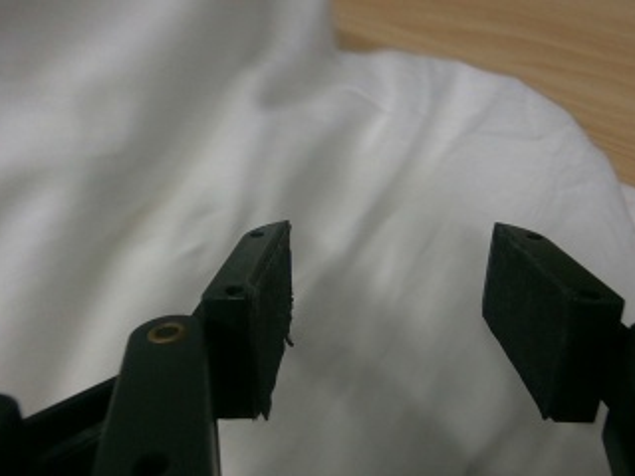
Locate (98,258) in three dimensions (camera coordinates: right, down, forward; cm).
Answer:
(-9.7, 0.9, 19.8)

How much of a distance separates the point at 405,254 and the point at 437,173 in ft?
0.149

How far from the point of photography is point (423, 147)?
203 millimetres

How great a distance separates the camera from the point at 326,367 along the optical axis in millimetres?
154

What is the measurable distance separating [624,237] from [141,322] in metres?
0.195

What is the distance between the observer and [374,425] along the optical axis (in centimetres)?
14.1

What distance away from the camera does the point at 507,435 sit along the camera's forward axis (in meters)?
0.134

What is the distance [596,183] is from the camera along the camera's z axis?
0.178m

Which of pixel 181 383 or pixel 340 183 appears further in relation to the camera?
pixel 340 183

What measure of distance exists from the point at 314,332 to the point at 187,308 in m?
0.053

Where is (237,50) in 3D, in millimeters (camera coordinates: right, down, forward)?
(-48, -114, 264)

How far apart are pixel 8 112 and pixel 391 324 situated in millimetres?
256

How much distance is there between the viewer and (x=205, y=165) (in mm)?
219

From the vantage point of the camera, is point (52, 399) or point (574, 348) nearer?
point (574, 348)

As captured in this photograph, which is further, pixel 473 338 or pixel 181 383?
pixel 473 338

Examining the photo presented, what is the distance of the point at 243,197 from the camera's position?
201mm

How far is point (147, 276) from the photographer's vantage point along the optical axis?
187 mm

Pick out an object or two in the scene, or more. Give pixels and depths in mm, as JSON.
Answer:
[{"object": "white fabric", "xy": [126, 127], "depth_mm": 236}]
